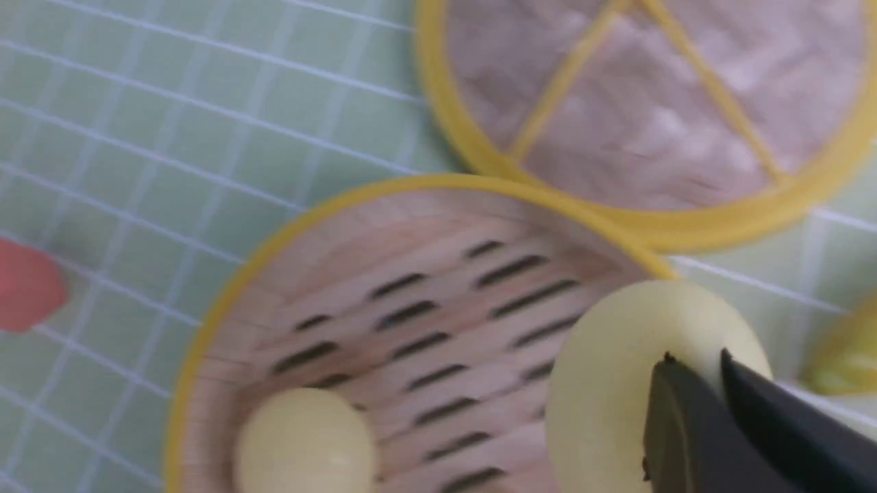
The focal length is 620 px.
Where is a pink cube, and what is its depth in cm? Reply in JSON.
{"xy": [31, 285], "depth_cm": 33.8}
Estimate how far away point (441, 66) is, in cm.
31.4
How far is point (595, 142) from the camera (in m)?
0.27
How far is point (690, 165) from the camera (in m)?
0.26
